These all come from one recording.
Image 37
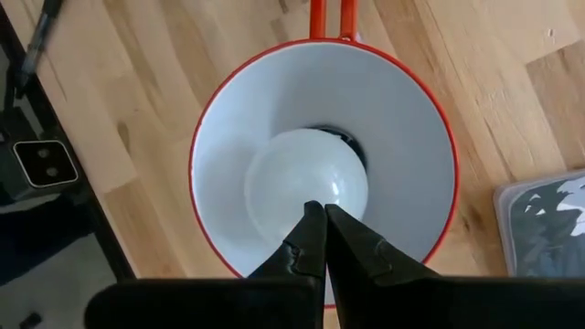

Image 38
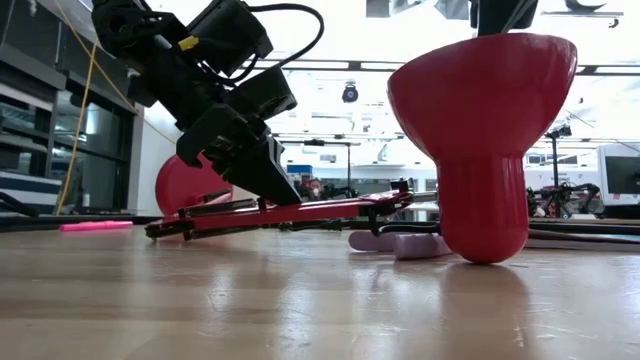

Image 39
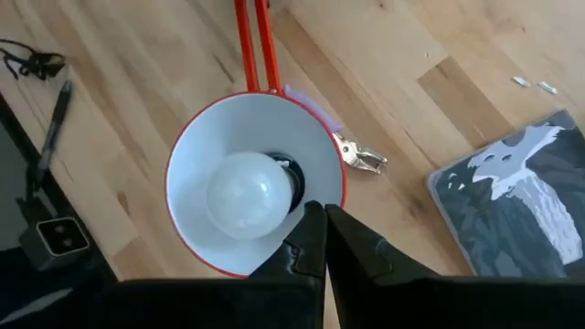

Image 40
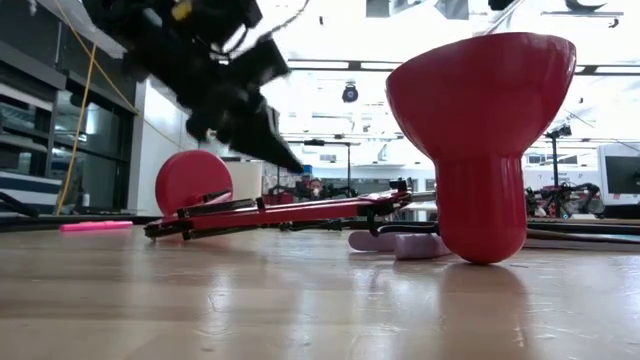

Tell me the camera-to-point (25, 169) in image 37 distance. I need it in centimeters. approximately 24.5 centimeters
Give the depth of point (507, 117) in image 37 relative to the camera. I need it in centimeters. approximately 24.2 centimeters
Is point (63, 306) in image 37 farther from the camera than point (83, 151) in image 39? yes
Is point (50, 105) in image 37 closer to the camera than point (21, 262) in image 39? yes
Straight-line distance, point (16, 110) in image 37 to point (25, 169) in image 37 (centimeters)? approximately 6.9 centimeters
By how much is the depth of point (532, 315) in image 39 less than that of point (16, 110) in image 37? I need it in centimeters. 23.6 centimeters
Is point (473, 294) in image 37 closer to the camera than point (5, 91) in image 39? yes
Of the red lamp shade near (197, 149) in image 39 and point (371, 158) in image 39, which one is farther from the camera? point (371, 158) in image 39
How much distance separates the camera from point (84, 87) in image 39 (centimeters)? approximately 36.3 centimeters
